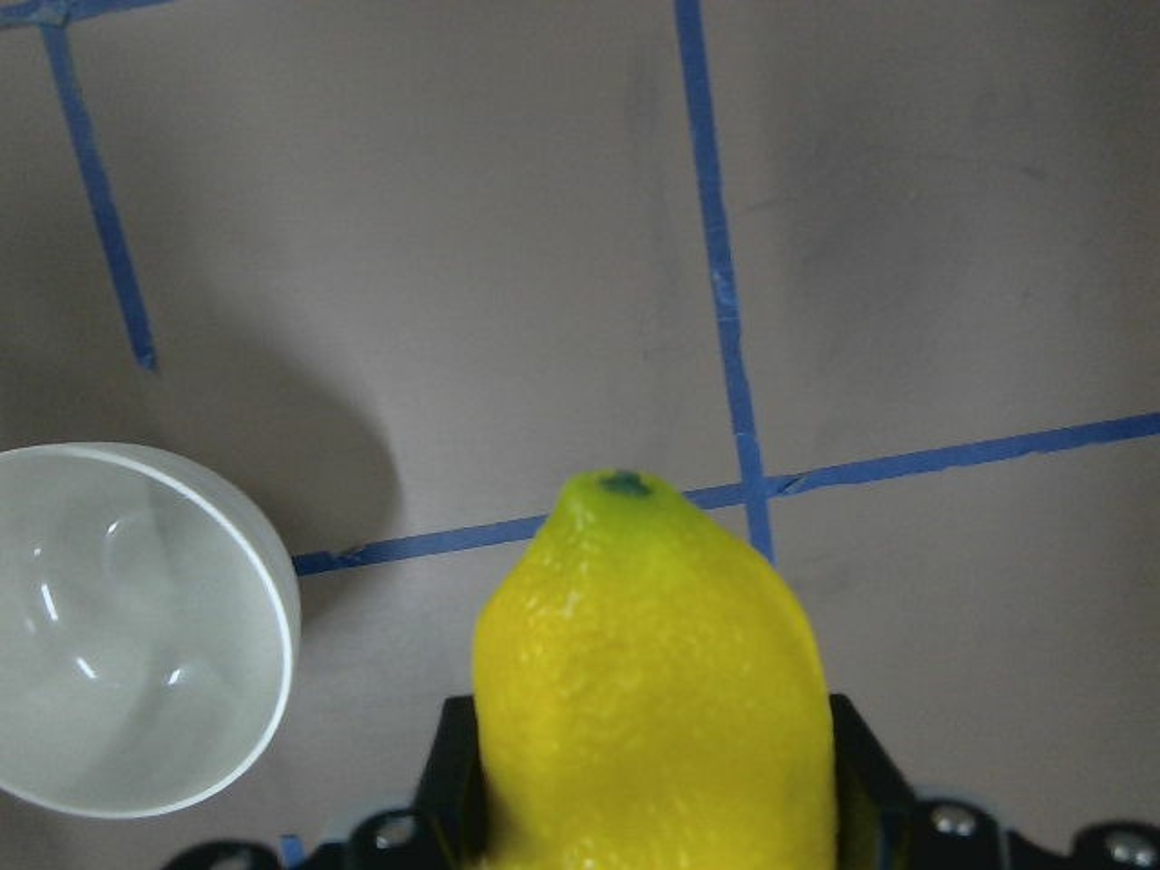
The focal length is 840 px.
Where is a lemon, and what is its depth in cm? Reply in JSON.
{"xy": [655, 702], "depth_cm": 13.0}
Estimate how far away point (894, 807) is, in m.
0.115
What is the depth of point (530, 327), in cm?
35.4
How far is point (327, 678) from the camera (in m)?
0.395
